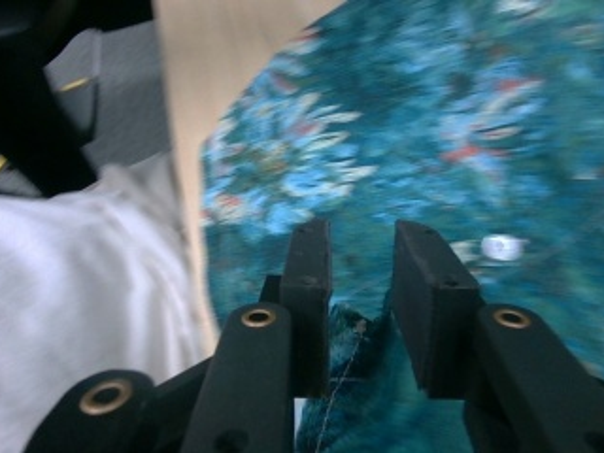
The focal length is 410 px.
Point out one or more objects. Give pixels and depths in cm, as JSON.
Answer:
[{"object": "shirt", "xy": [495, 142], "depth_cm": 20.3}]

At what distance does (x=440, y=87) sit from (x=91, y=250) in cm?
23.0

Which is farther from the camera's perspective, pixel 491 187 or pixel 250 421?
pixel 491 187

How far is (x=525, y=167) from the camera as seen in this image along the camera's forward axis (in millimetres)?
190

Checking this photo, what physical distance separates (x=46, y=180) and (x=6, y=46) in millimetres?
155

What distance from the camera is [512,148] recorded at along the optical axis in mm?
198

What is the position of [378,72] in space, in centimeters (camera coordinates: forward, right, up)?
(25.0, 4.8, 9.5)

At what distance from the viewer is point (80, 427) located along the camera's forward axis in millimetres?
54

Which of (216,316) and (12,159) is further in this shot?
(12,159)

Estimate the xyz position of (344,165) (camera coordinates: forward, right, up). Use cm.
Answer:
(22.2, 2.4, 3.3)

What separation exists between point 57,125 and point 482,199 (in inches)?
14.96

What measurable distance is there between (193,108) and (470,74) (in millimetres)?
177

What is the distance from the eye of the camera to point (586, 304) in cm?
15.3

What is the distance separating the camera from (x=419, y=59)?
0.245 meters

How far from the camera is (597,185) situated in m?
0.176

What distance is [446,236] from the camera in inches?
7.23

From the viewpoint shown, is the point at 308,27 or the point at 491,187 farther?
the point at 308,27

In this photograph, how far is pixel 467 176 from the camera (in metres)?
0.198
